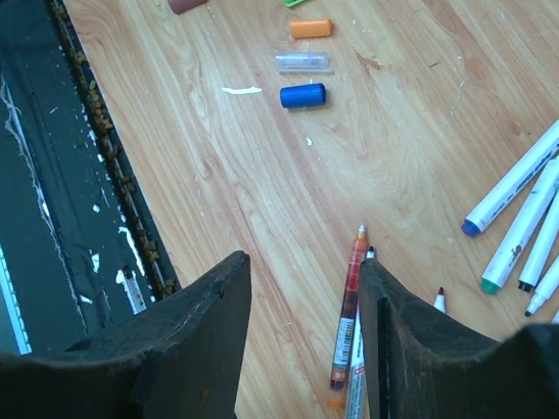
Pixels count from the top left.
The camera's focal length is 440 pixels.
Estimate how far from the lens the spot at x=411, y=315 is. Tell me briefly.
The spot at x=411, y=315 is at a depth of 8.9 cm.
Estimate how far from the lens the spot at x=477, y=29 is. Tell me briefly.
The spot at x=477, y=29 is at a depth of 29.2 cm.
Estimate how far from the lens the spot at x=275, y=104 is. Tell me briefly.
The spot at x=275, y=104 is at a depth of 33.4 cm.
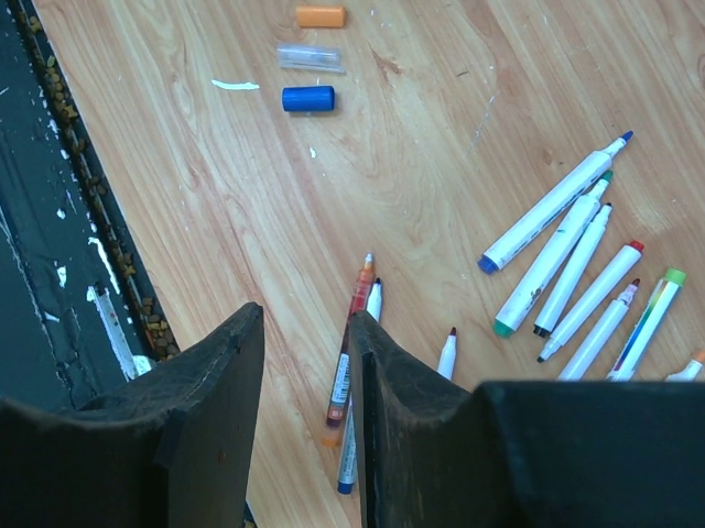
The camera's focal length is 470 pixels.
Estimate how far from the lens the spot at x=7, y=241 is. Tell me briefly.
The spot at x=7, y=241 is at a depth of 32.4 cm.
Estimate how far from the lens the spot at x=217, y=56 is. Tell me briefly.
The spot at x=217, y=56 is at a depth of 31.0 cm.
Estimate how far from the lens the spot at x=475, y=347 is. Tell me briefly.
The spot at x=475, y=347 is at a depth of 28.7 cm.
